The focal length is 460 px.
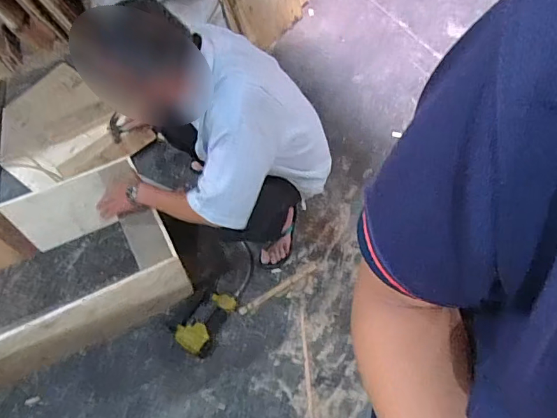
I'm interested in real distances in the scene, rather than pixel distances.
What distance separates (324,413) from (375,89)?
3.767 ft

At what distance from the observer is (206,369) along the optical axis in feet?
4.139

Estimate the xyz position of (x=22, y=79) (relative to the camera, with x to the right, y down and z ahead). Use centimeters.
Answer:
(-100.9, -50.9, 180.0)

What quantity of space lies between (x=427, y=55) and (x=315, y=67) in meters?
0.442

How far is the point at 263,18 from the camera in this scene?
1800mm

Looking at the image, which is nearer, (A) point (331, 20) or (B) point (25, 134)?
(B) point (25, 134)

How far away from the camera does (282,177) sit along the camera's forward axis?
4.105 ft

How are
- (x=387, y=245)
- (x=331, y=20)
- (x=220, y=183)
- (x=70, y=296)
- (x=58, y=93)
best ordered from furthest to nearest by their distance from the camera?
(x=331, y=20) > (x=58, y=93) > (x=70, y=296) > (x=220, y=183) > (x=387, y=245)

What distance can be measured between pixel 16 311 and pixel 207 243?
59.8cm

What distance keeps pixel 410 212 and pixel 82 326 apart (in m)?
1.173

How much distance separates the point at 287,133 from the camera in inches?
43.85

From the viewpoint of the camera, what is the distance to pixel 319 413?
1.218m

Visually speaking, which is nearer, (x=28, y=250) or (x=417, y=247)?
(x=417, y=247)

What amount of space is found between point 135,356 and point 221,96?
2.546 feet

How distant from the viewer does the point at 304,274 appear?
139.9 centimetres

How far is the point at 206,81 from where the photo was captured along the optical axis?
1.017 meters

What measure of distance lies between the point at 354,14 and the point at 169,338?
1.468 meters

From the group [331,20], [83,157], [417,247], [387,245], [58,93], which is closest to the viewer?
[417,247]

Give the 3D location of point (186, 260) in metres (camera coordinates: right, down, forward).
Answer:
(-0.272, 0.152, 1.349)

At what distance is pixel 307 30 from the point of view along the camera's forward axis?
1.884 m

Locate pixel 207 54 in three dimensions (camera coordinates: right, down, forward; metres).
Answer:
(-0.158, -0.343, 1.015)

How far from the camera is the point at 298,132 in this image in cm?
115.4

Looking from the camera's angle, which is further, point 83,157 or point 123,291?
point 83,157
